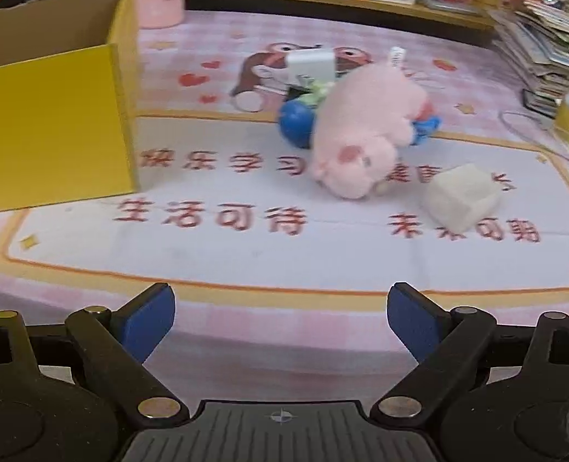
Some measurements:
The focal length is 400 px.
Q: Which is farther out, the white cube at x=460, y=197 or the white charger block at x=309, y=63?
A: the white charger block
Q: Estimate how far from the lens the blue ball at x=296, y=123 is.
A: about 326 millimetres
Q: Is the camera closer to the surface at x=262, y=83 than to the pink plush pig at x=364, y=133?
A: no
Q: What's the distance from my viewpoint to the printed mat at x=293, y=243?
A: about 272 millimetres
Q: The surface at x=58, y=292 is less than 400 millimetres from camera, true?
A: yes
Q: Which is nearer to us in this shot, the surface at x=186, y=292 or the surface at x=538, y=20?
A: the surface at x=186, y=292
Q: From where this photo was taken, how far away is the surface at x=323, y=359?
A: about 217 millimetres
